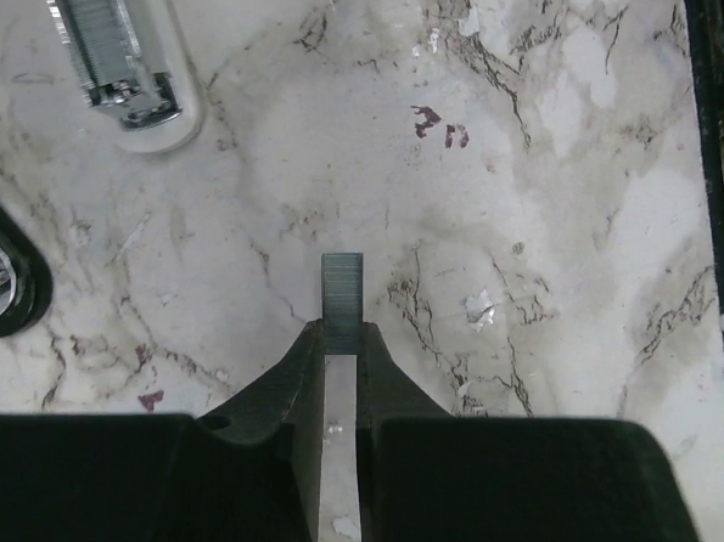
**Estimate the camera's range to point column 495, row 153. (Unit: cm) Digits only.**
16.2

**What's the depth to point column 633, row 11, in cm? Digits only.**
15.7

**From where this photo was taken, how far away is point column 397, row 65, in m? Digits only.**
0.156

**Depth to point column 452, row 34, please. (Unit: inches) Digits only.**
6.1

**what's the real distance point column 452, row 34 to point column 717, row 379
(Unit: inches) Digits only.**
6.3

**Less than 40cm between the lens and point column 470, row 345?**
yes

